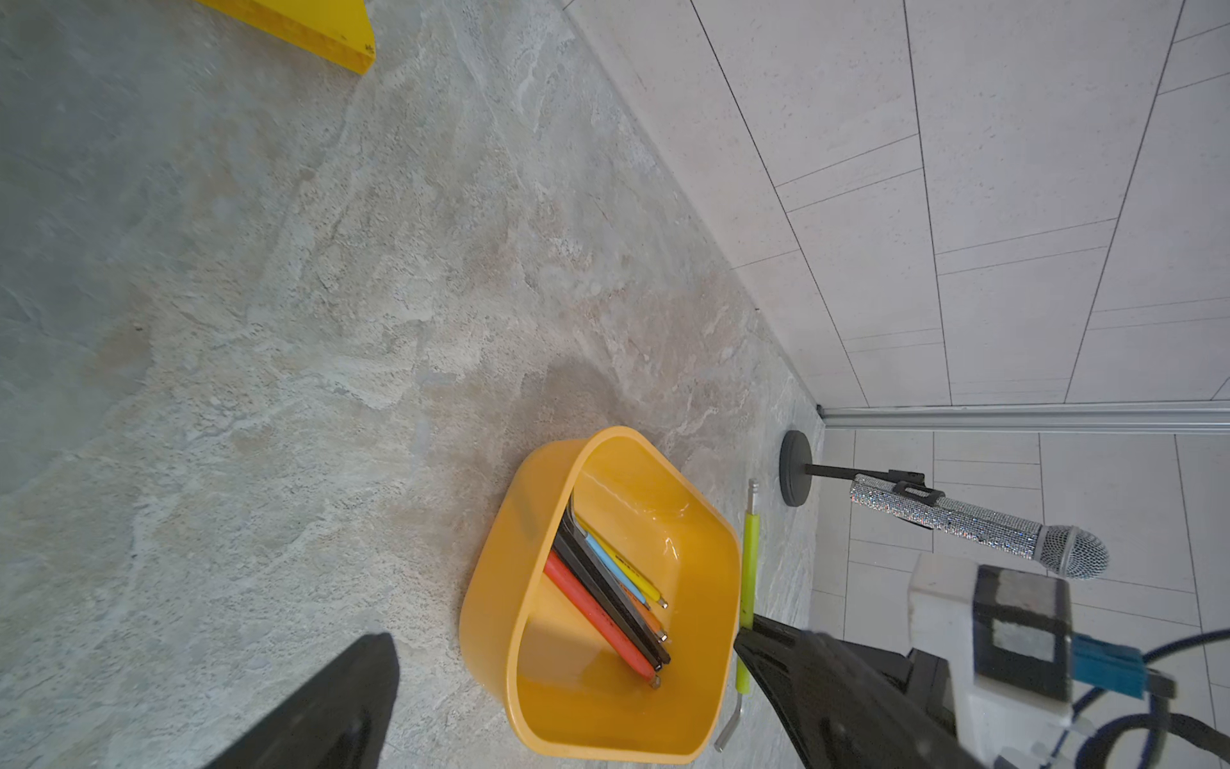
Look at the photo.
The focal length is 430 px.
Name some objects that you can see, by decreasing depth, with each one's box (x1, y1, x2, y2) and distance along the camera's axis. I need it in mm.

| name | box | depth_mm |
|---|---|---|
| black microphone stand | [779, 430, 926, 507] | 658 |
| yellow plastic bin | [460, 427, 741, 764] | 291 |
| red pen | [544, 550, 660, 688] | 283 |

